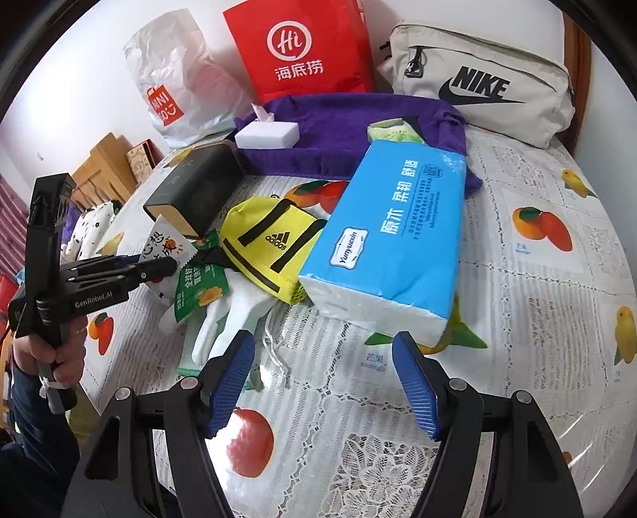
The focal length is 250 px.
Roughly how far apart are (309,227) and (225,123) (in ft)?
1.295

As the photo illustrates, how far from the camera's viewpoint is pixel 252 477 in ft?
0.399

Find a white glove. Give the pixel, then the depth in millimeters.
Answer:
(235, 315), 168 millimeters

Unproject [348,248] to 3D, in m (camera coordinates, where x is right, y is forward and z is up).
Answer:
(0.014, 0.138, 0.013)

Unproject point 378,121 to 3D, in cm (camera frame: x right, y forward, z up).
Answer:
(8.6, 32.7, 23.5)

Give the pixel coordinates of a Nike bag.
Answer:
(482, 84)

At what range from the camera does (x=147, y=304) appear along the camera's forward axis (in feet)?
0.739

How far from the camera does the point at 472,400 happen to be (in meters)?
0.062

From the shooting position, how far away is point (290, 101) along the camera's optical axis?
37.8 centimetres

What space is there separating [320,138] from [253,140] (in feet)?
0.320

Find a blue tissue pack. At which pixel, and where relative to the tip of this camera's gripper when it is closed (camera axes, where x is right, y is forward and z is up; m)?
(394, 235), offset (0.039, 0.005, 0.057)

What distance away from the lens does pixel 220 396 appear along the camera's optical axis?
0.238 feet

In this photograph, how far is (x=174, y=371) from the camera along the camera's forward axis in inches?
6.96

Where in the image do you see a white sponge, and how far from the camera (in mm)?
[267,136], 286 mm

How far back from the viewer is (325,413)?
0.142 metres

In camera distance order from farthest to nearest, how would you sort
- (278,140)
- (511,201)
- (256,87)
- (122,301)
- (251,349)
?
(256,87)
(278,140)
(511,201)
(122,301)
(251,349)

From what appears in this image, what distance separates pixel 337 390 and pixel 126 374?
0.226m

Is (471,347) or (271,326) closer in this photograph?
(471,347)

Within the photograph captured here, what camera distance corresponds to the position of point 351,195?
6.42 inches

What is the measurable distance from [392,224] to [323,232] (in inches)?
1.68

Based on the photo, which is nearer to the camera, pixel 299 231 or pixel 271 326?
pixel 271 326
